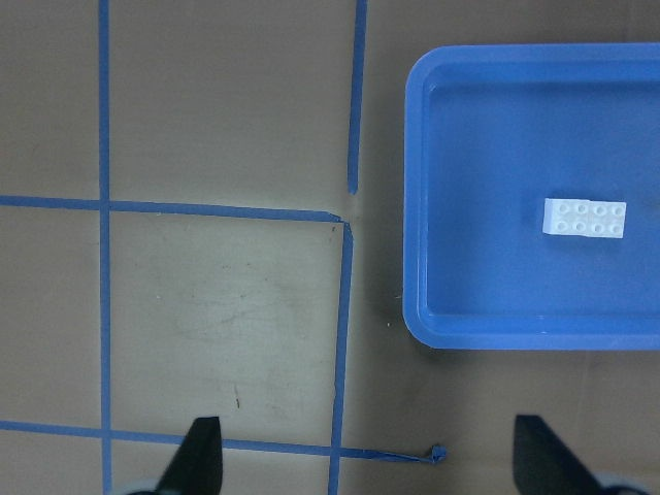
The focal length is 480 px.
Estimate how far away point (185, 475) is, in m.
0.112
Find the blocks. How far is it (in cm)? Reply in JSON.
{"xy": [586, 218], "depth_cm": 42.7}
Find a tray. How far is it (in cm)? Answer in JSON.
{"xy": [515, 334], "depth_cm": 43.8}
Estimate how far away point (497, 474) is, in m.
0.485
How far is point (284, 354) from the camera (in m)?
0.481
